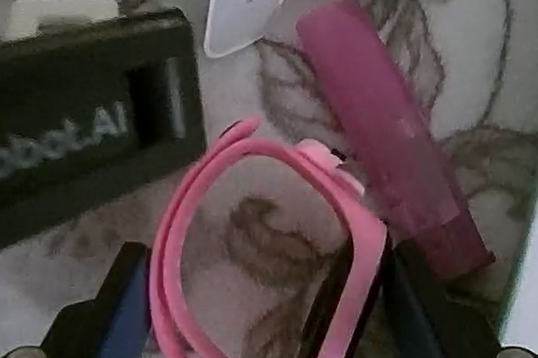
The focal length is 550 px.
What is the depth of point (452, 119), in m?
0.140
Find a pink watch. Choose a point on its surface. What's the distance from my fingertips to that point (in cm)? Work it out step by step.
Where the fingertips would meet: at (268, 262), depth ≈ 12.9 cm
Pink watch: at (341, 307), depth ≈ 10.4 cm
Ahead = object depth - fingertip depth = 10.4 - 12.9 = -2.5 cm
Right of the fingertips ≈ 1.4 cm
Down from the fingertips ≈ 0.2 cm
Total distance = √(ahead² + right² + down²) = √((-2.5)² + 1.4² + 0.2²) = 2.9 cm
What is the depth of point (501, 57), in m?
0.142
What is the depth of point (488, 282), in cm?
12.4
